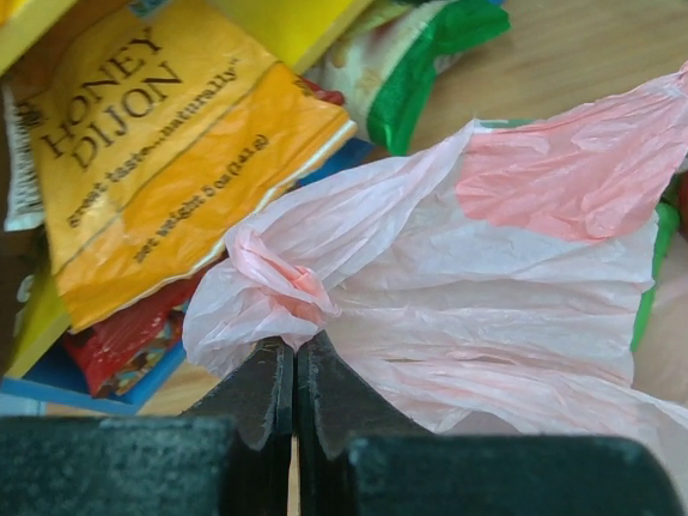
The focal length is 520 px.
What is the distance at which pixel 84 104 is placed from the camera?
0.271 meters

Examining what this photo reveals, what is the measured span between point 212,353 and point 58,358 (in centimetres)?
28.0

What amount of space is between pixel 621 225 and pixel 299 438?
109mm

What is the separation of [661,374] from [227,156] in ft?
0.970

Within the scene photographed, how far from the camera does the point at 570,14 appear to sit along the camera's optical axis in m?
0.462

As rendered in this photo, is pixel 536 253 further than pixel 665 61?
No

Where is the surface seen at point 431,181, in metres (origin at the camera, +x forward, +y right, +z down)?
(0.134, 0.022, -0.019)

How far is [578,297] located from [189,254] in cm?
17.4

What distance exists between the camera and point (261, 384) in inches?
3.53

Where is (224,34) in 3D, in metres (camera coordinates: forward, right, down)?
(0.280, -0.066, -0.123)

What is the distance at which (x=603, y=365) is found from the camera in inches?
5.96

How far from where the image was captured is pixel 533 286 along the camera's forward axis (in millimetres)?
146

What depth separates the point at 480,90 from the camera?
0.454 meters

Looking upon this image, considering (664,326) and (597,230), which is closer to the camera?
(597,230)

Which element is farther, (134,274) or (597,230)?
(134,274)

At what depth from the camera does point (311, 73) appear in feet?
1.231

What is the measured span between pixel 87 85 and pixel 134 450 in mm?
293

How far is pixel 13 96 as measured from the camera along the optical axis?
0.282m

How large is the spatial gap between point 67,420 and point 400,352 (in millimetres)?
113

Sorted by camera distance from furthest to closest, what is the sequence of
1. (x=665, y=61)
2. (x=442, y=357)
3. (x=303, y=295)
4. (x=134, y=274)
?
1. (x=665, y=61)
2. (x=134, y=274)
3. (x=442, y=357)
4. (x=303, y=295)

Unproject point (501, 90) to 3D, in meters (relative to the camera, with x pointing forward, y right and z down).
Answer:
(0.449, 0.132, -0.142)

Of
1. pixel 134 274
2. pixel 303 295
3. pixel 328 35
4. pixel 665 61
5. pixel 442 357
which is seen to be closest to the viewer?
pixel 303 295

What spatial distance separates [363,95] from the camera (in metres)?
0.353
